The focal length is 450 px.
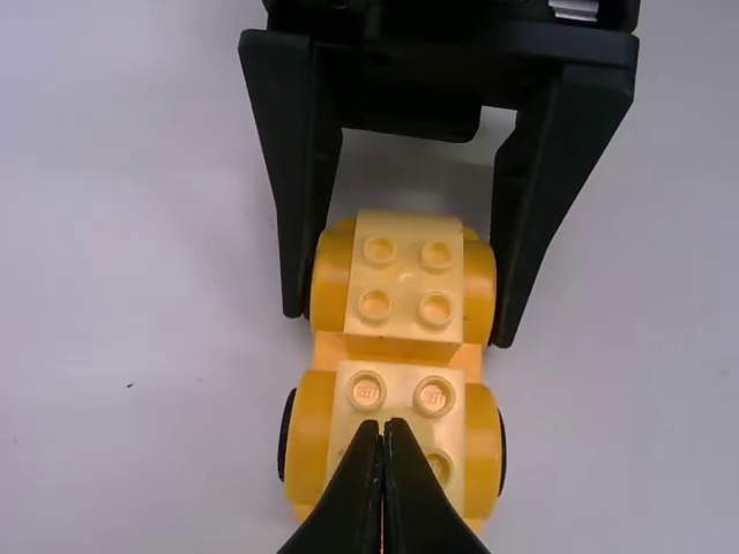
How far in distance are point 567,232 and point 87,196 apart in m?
0.19

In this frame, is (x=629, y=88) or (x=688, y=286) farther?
(x=688, y=286)

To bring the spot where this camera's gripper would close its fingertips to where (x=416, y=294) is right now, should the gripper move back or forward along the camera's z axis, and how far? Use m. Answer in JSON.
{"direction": "forward", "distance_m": 0.032}

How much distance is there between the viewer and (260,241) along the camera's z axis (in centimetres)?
17.2

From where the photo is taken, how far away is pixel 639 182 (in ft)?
0.63

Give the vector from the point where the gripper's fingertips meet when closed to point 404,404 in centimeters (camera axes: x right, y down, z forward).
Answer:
(0.6, -0.4, 1.7)

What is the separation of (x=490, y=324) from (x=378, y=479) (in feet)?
0.24

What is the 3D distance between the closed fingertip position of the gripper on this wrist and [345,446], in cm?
2.0

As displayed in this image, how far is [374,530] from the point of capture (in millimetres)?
60

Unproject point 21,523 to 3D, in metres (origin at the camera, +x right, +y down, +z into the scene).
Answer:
(-0.105, 0.071, 0.131)

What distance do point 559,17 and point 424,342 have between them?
92 mm

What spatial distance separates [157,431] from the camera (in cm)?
14.3

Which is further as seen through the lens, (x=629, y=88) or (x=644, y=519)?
(x=644, y=519)

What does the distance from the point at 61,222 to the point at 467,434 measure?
167 mm

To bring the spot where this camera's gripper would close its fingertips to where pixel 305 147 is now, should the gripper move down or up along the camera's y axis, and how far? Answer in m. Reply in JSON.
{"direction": "up", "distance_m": 0.071}

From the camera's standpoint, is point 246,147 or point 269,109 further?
point 246,147

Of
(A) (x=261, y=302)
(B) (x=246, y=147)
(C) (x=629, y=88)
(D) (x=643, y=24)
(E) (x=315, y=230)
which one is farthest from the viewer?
(D) (x=643, y=24)

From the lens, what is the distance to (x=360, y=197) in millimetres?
182

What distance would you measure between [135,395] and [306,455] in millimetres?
71

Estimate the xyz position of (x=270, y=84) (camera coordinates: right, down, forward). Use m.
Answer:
(-0.028, -0.051, 0.116)

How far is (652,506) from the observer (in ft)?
0.46

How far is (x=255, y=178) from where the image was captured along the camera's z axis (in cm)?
18.4

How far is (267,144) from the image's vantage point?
12.2 centimetres

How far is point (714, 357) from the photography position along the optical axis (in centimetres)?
16.1

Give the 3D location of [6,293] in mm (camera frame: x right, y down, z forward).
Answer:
(-133, 4, 159)

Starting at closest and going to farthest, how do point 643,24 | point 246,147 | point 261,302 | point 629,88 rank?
point 629,88, point 261,302, point 246,147, point 643,24

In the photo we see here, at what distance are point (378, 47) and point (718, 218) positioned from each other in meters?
0.16
